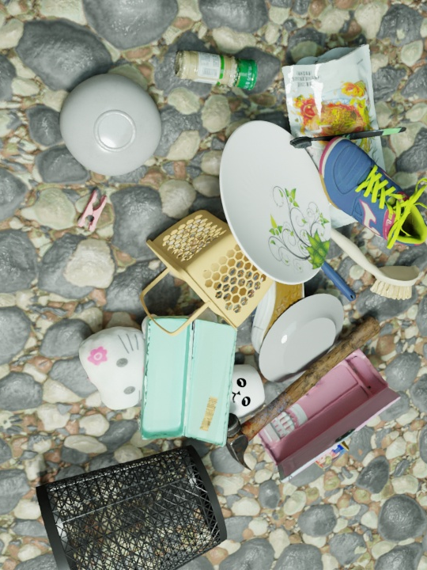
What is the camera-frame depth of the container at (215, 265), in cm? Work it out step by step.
Edges: (160, 233), (238, 328)
Physical size across the view ≈ 17.2 cm
Size in pixels = √((238 - 160)² + (328 - 233)²) = 123 px
Focal length ≈ 730 px
Depth = focal length × physical size / size in pixels = 730 × 17.2 / 123 = 102.1 cm
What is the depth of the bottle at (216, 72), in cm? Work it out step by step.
Edges: (174, 63), (257, 76)
Physical size across the view ≈ 11.5 cm
Size in pixels = √((257 - 174)² + (76 - 63)²) = 84 px
Depth = focal length × physical size / size in pixels = 730 × 11.5 / 84 = 99.9 cm
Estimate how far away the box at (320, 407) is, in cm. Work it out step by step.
Edges: (272, 458), (380, 374)
Physical size across the view ≈ 22.7 cm
Size in pixels = √((380 - 272)² + (458 - 374)²) = 137 px
Depth = focal length × physical size / size in pixels = 730 × 22.7 / 137 = 121.0 cm
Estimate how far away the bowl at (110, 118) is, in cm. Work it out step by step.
Edges: (109, 73), (109, 176)
Physical size across the view ≈ 13.7 cm
Size in pixels = 176 - 73 = 103 px
Depth = focal length × physical size / size in pixels = 730 × 13.7 / 103 = 97.1 cm
